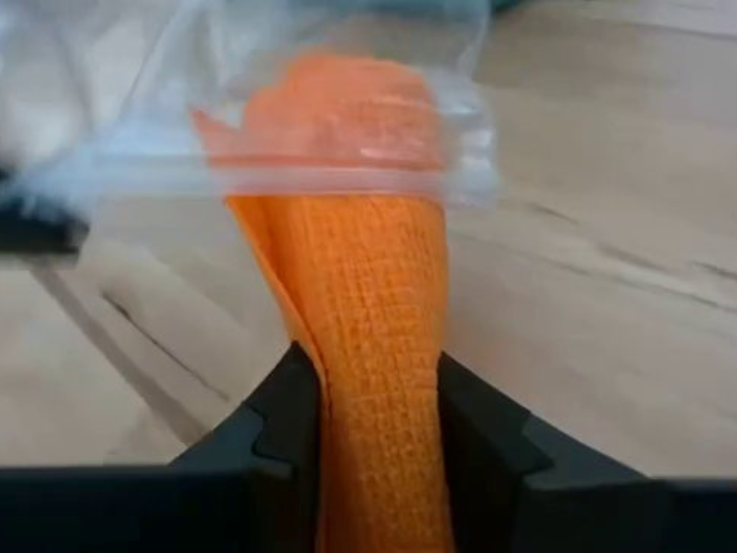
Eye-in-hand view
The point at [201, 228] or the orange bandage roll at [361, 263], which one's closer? the orange bandage roll at [361, 263]
